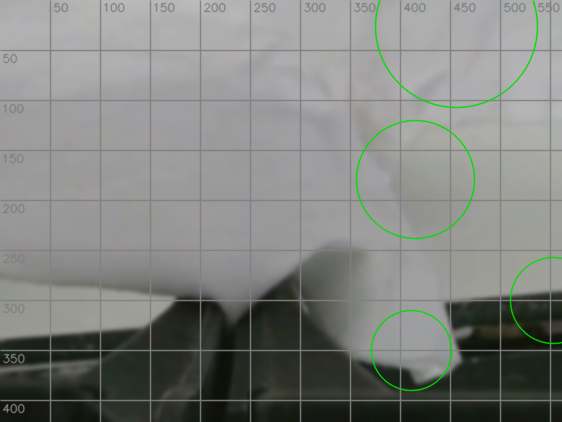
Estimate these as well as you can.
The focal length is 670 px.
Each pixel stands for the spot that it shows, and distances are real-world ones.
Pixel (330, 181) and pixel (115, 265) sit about 0.071 metres from each other.
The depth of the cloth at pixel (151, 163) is 0.196 metres.
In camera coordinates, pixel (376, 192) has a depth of 0.217 metres.
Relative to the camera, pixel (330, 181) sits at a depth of 0.207 metres.
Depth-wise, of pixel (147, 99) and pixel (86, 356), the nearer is pixel (147, 99).
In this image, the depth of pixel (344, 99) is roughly 0.204 metres.
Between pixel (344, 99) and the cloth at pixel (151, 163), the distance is 0.061 metres.
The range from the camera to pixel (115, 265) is 0.205 metres.
